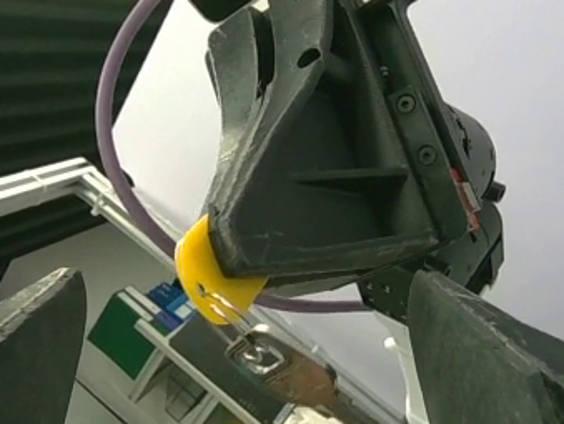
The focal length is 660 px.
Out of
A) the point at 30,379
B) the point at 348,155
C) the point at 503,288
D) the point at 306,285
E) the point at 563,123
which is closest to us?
the point at 30,379

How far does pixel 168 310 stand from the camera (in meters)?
3.057

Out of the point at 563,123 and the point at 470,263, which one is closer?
the point at 470,263

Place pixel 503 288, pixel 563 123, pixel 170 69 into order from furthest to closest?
pixel 170 69, pixel 503 288, pixel 563 123

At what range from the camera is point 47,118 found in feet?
11.948

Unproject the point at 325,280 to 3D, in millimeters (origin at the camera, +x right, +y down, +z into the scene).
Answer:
(12, 20, 192)

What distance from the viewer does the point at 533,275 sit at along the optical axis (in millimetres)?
698

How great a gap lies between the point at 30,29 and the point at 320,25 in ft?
10.203

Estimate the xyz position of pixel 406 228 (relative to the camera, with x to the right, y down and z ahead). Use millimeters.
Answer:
(37, 5, 198)

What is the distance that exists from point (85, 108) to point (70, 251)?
86.9cm

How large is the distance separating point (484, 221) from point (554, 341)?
0.247m

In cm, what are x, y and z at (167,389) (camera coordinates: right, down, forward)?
(-55.7, 86.1, 316.3)

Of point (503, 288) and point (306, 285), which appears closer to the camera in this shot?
point (306, 285)

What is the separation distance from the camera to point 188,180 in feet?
2.682

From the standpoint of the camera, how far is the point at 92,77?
11.815 feet

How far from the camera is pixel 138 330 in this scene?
301.8 centimetres

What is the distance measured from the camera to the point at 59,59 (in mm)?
3283

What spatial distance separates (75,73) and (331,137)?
3511mm

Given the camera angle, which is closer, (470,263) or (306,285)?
(306,285)

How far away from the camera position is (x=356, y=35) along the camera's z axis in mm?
212

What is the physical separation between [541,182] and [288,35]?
1.749ft

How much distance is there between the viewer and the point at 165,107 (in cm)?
81.0

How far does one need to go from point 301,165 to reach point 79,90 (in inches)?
147.20
